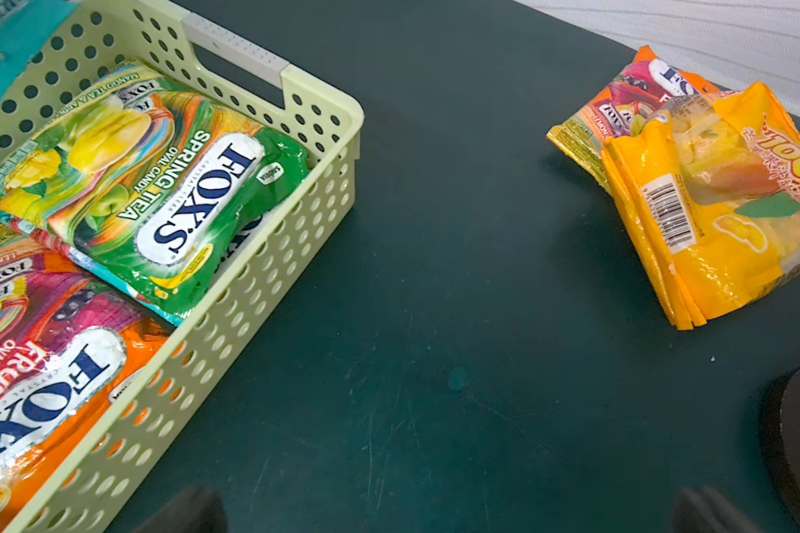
[request] which is farther from the gripper fingertips, the yellow bag at x=725, y=204 or the orange bag at x=632, y=92?
[reply] the orange bag
[request] Is the end effector positioned to the right of the green bag at x=163, y=181?
[reply] yes
[request] Vertically in the frame, which direction is the orange bag at x=632, y=92 from the green bag at x=163, y=181: down or up?
[reply] up
[request] Would a 110mm advance along the gripper axis leave the fingertips short of the level of the green bag at x=163, y=181?
[reply] yes
